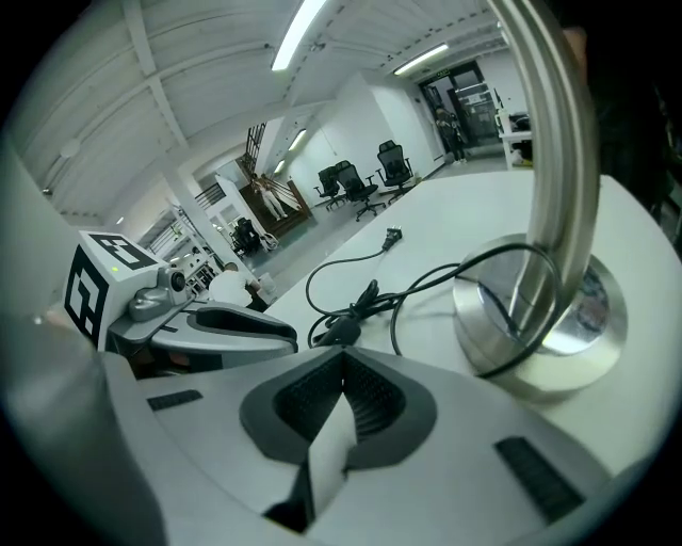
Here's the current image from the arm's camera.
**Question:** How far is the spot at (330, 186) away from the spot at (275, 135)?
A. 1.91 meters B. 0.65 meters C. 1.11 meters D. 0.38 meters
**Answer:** A.

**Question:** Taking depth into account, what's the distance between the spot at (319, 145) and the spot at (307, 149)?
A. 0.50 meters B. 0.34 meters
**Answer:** A.

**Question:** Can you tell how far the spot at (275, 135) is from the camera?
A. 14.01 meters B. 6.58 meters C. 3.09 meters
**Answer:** C.

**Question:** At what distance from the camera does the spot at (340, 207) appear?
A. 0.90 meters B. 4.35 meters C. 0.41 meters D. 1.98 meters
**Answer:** B.

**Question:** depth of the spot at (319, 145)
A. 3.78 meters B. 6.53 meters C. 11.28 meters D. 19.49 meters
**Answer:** A.

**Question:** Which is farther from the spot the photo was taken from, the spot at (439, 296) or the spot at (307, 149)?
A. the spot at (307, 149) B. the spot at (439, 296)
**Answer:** A.

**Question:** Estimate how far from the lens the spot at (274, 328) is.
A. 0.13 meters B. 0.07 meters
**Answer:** A.

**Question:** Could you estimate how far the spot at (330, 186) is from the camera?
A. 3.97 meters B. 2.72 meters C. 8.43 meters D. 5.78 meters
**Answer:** A.

